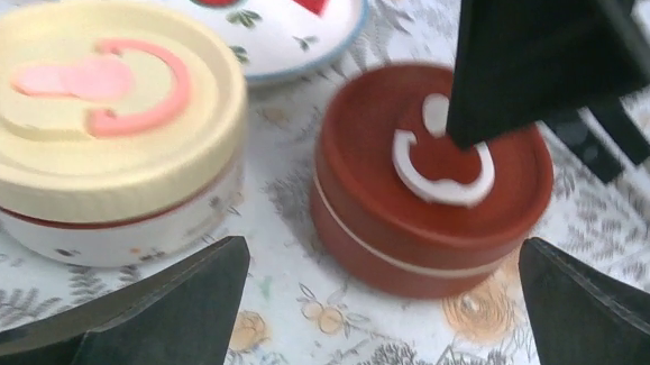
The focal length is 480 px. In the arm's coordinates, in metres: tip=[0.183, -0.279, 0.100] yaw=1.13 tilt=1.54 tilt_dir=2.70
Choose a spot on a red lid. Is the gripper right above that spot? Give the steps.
Red lid: pixel (430, 234)
Spot straight below the gripper: (333, 351)
Offset right in the picture ≈ 0.027 m
Offset up in the picture ≈ 0.030 m
Picture right, in the arm's axes = (cos(yaw), sin(yaw)) = (cos(1.13), sin(1.13)) = (0.427, 0.904)
Picture up, in the arm's axes = (-sin(yaw), cos(yaw)) = (-0.904, 0.427)
Move = offset right * picture right + offset up * picture up = 0.027 * (0.427, 0.904) + 0.030 * (-0.904, 0.427) = (-0.016, 0.037) m
New position = tip + move = (0.183, -0.279) + (-0.016, 0.037) = (0.167, -0.242) m
Length of the move = sqrt((-0.016)^2 + 0.037^2) = 0.040 m
Lined up (within 0.02 m)? 0.040 >= 0.02, so no
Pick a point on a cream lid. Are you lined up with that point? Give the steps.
Cream lid: pixel (87, 96)
Spot straight below the gripper: (333, 351)
Offset right in the picture ≈ -0.117 m
Offset up in the picture ≈ 0.069 m
Picture right, in the arm's axes = (cos(yaw), sin(yaw)) = (cos(1.13), sin(1.13)) = (0.427, 0.904)
Picture up, in the arm's axes = (-sin(yaw), cos(yaw)) = (-0.904, 0.427)
Move = offset right * picture right + offset up * picture up = -0.117 * (0.427, 0.904) + 0.069 * (-0.904, 0.427) = (-0.112, -0.076) m
New position = tip + move = (0.183, -0.279) + (-0.112, -0.076) = (0.071, -0.355) m
Length of the move = sqrt((-0.112)^2 + (-0.076)^2) = 0.135 m
Lined up (within 0.02 m)? 0.135 >= 0.02, so no
